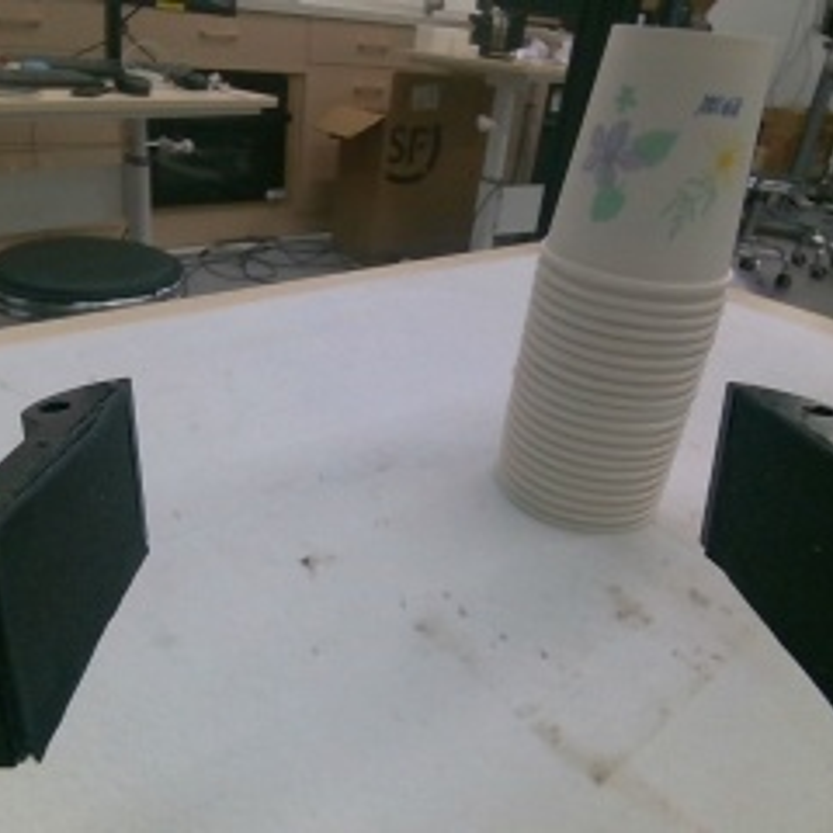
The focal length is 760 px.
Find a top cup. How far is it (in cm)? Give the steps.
Pixel: (647, 216)
Opposite edges: (579, 133), (749, 169)
Apparent size = sqrt((749 - 579)**2 + (169 - 133)**2) = 174 px
True size ~ 5.7 cm
Distance = focal length * true size / apparent size = 760 * 5.7 / 174 = 24.9 cm
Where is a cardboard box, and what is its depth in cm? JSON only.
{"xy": [411, 157], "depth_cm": 262.7}
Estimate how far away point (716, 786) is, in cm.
20.8
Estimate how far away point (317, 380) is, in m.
0.415
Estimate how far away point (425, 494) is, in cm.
32.5
